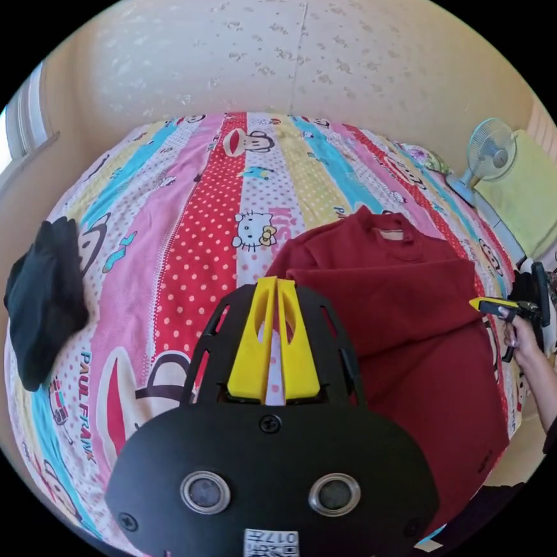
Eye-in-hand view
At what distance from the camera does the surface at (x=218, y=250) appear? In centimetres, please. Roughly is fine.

28

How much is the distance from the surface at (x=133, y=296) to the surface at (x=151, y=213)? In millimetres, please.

194

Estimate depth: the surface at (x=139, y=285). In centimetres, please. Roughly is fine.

23

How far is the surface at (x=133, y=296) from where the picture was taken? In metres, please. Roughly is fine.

0.22

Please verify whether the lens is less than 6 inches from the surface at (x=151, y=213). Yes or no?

no

